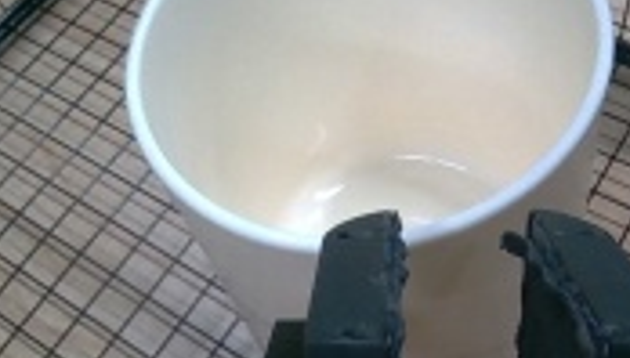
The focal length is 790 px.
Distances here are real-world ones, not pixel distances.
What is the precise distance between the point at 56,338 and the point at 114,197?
0.150 ft

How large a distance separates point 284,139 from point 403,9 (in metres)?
0.041

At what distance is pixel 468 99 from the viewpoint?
18.5cm

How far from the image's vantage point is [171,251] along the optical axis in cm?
22.9

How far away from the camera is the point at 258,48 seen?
171 millimetres

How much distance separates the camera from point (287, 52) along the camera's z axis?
0.177m

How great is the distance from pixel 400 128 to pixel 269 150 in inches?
1.36

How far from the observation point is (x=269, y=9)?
169mm

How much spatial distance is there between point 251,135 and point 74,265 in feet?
0.278

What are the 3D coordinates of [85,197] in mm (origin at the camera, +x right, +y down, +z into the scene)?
(-69, 6, 246)

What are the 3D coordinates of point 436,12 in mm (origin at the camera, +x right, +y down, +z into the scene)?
(27, -36, 173)

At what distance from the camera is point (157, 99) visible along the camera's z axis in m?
0.141

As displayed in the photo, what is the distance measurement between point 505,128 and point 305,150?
0.158 feet

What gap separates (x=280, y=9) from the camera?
17.0cm

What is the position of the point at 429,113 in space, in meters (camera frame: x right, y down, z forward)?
(0.028, -0.016, 0.193)

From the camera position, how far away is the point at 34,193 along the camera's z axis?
0.249 metres

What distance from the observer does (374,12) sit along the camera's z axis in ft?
0.580
